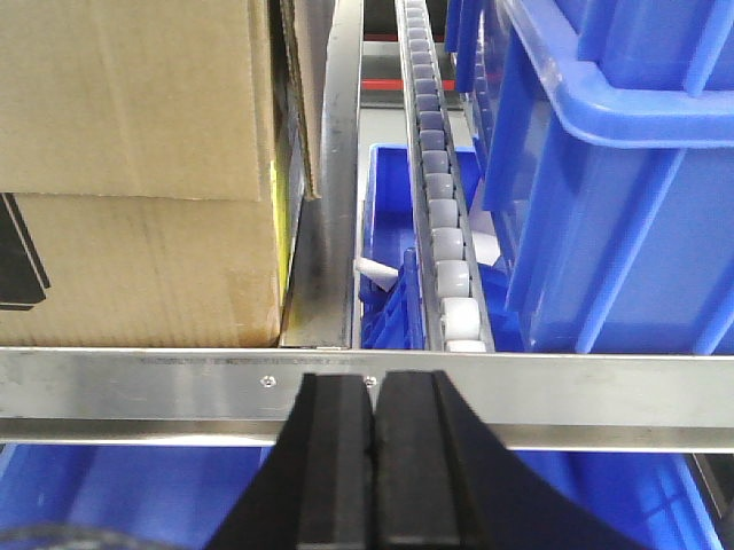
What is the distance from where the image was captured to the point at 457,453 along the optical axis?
84 mm

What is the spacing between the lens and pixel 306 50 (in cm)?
28.1

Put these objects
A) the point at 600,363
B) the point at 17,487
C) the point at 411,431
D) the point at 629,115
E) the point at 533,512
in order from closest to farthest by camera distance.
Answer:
the point at 533,512
the point at 411,431
the point at 629,115
the point at 600,363
the point at 17,487

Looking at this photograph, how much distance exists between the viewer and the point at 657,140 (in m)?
0.21

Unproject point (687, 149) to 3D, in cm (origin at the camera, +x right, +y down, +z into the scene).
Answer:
(13.0, -4.3, 23.1)

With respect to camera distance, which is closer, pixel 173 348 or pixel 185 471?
pixel 173 348

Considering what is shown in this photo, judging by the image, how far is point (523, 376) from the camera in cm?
33.3

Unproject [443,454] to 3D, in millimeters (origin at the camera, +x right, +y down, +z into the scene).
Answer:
(12, 31, 87)

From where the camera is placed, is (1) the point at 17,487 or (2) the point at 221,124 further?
(1) the point at 17,487

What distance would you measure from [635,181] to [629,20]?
70 millimetres

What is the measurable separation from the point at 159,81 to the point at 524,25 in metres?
0.18

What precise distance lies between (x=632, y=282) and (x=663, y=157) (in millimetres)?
75

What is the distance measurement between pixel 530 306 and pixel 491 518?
0.932 feet

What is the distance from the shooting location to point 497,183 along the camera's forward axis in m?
0.42

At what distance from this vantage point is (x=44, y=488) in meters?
0.78

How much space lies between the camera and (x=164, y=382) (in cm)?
33.4

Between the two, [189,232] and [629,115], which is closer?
[629,115]

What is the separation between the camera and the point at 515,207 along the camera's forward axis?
0.40m

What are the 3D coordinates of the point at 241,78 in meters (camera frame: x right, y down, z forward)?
(-0.046, -0.066, 0.212)

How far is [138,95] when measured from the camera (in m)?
0.21

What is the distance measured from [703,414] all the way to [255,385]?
276 millimetres

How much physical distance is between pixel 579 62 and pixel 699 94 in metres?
0.05

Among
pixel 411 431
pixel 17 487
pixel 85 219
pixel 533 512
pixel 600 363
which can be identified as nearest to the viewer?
pixel 533 512
